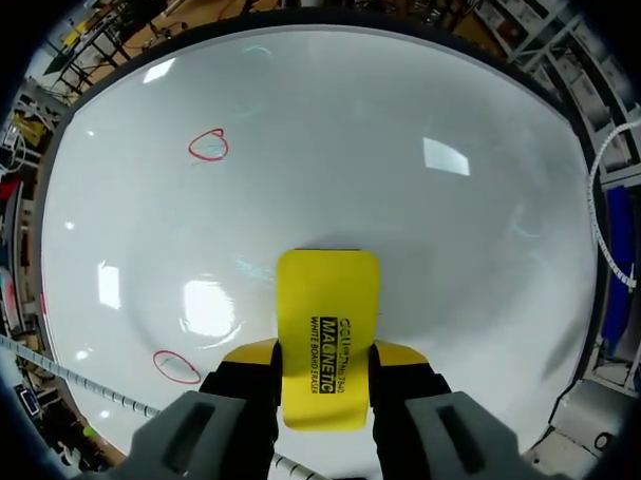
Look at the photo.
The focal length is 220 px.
which farther point 193,113 vs point 324,283: point 193,113
point 271,95 observed depth (cm): 13.6
depth reading for point 392,166 (cm): 13.2
point 271,94 camera range (cm): 13.7
depth reading for point 392,289 (cm): 12.7
